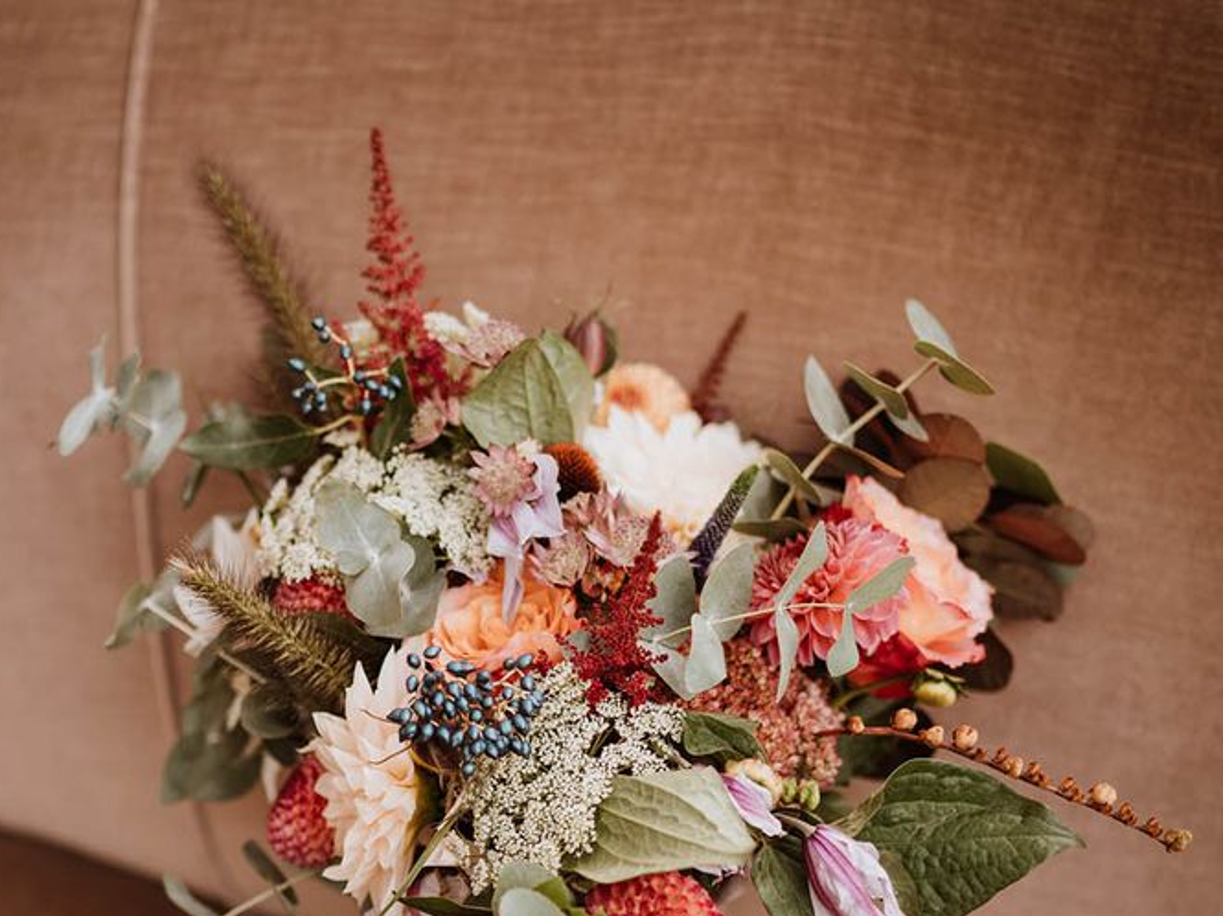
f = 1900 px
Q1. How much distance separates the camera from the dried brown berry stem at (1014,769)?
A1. 67.3 centimetres

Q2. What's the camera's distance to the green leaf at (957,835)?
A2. 65.6 centimetres

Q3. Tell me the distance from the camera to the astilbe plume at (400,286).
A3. 72.6 centimetres

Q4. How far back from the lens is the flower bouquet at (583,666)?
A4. 66.4 centimetres

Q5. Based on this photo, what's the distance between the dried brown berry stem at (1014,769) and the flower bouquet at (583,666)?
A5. 15.7 centimetres

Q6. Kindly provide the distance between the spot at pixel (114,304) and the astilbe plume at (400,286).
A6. 26.6 centimetres

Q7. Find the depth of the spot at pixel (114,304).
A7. 94.0 centimetres

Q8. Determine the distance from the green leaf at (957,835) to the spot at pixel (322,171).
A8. 44.2 centimetres

